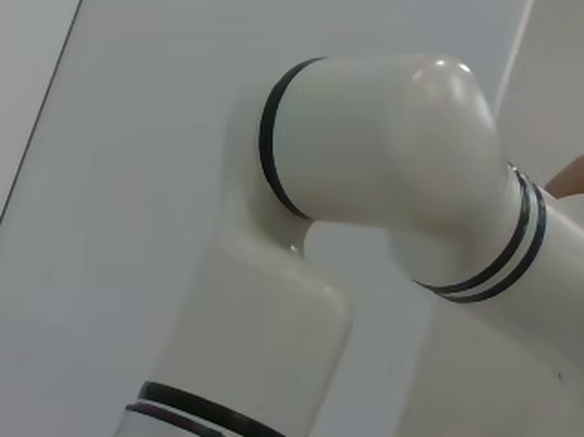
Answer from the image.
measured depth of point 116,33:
41 inches.
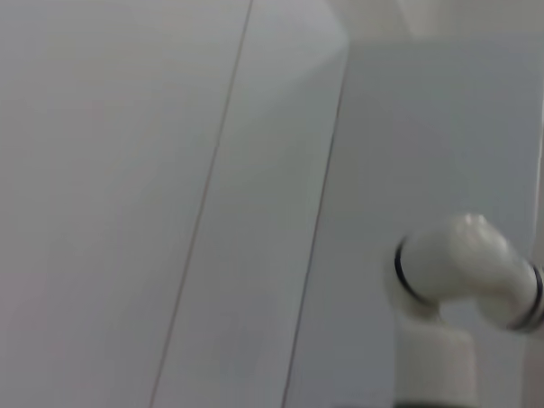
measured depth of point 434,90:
43 inches.
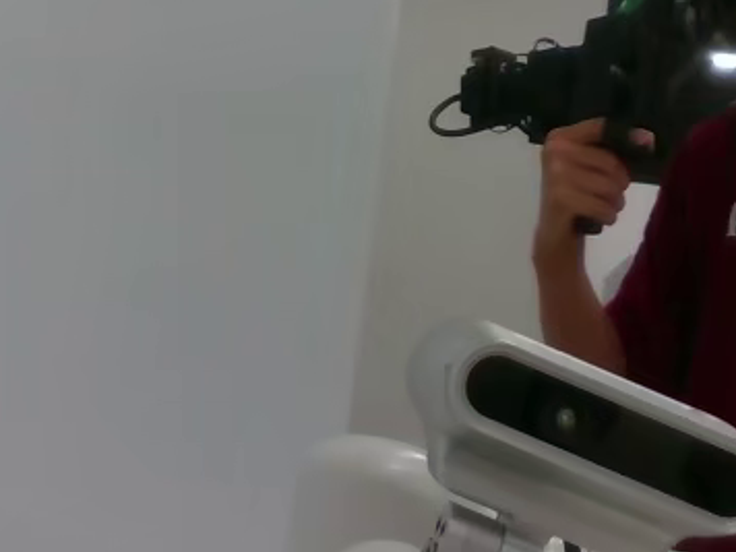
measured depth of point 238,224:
33 inches.
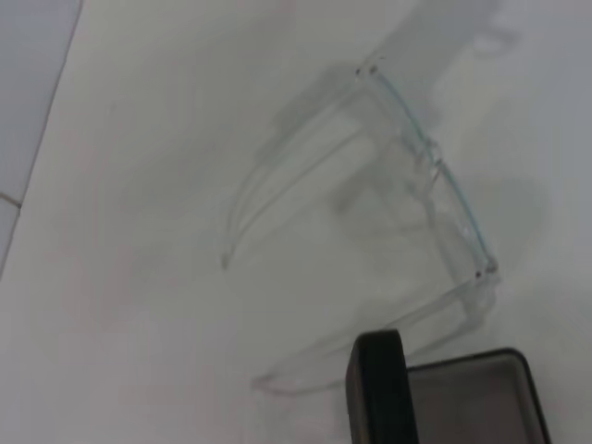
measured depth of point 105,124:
19 inches.
